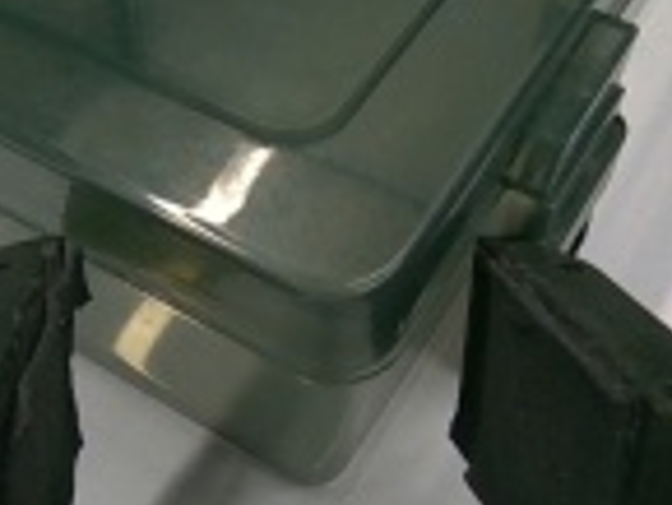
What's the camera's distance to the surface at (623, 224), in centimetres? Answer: Estimated at 15.1 centimetres.
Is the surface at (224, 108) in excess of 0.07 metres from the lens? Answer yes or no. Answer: Yes
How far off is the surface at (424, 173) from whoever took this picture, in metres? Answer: Somewhere near 0.090 metres.
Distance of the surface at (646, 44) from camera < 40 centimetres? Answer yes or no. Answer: Yes
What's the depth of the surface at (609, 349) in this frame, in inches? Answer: 3.1 inches or so.
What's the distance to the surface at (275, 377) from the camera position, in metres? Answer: The surface at (275, 377) sits about 0.095 metres away.
